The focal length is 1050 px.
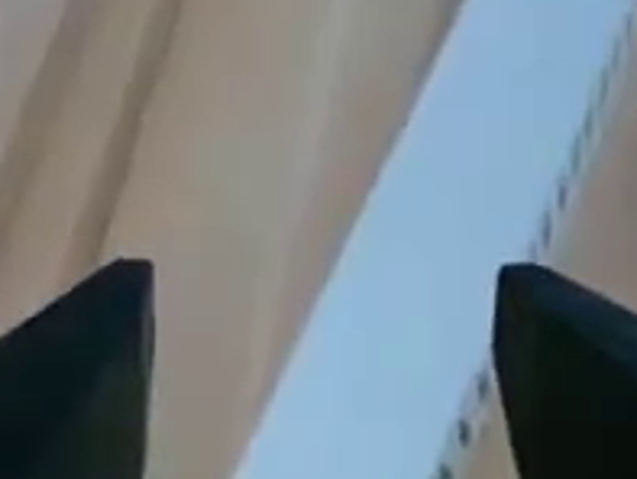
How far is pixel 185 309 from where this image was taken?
0.389 meters

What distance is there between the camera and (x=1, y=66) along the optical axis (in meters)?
0.460

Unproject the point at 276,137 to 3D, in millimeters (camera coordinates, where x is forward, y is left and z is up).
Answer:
(418, 18, 41)

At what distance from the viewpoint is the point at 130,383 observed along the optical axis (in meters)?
0.091

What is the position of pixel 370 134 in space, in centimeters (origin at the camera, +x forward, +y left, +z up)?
(41.2, -1.9, 4.2)

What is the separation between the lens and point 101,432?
0.081 metres

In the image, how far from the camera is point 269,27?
1.458 ft

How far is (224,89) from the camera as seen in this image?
17.02 inches

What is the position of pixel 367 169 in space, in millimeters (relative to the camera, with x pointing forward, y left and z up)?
(406, -17, 27)

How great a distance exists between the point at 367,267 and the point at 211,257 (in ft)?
0.335

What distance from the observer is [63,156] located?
1.413 feet

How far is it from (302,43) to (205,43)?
4.3cm

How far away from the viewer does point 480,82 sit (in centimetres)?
33.4

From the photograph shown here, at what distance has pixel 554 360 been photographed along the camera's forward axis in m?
0.095
